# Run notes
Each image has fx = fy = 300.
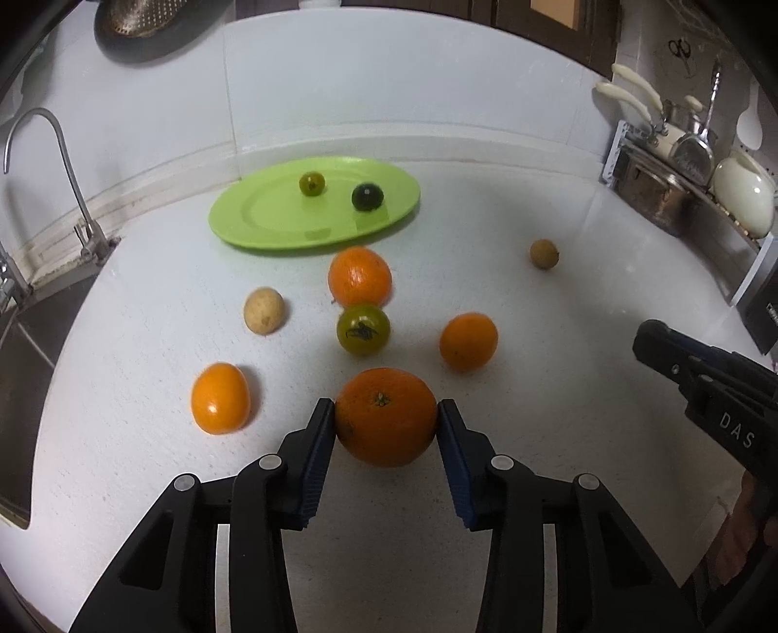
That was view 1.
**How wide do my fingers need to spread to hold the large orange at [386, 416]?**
0.036 metres

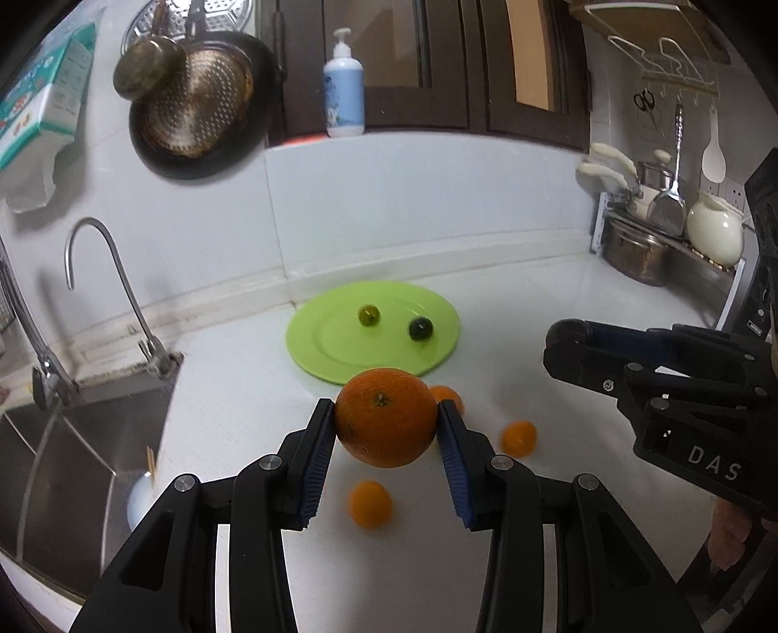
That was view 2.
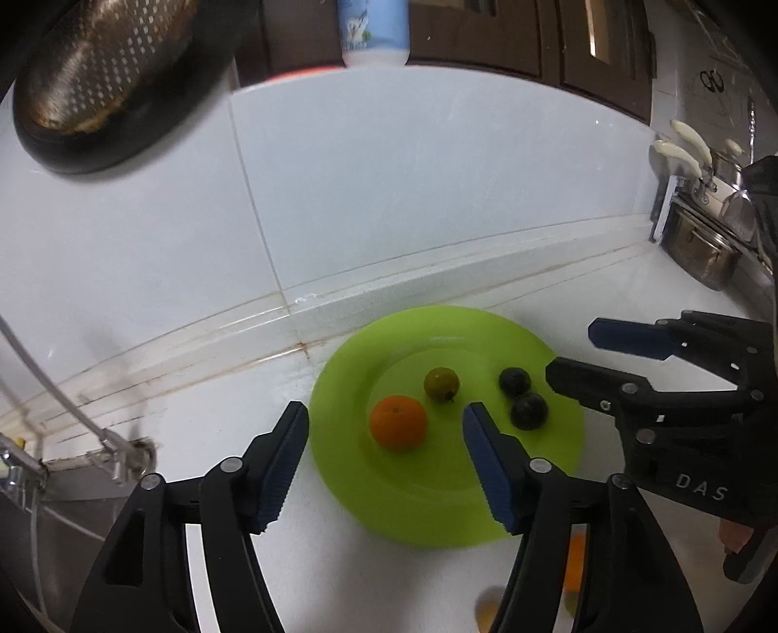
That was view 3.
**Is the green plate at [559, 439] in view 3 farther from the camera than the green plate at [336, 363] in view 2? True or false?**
false

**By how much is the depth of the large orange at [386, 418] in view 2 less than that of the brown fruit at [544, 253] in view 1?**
0.125 metres

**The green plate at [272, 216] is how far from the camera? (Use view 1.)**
0.265 metres

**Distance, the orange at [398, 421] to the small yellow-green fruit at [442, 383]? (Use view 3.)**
0.050 metres

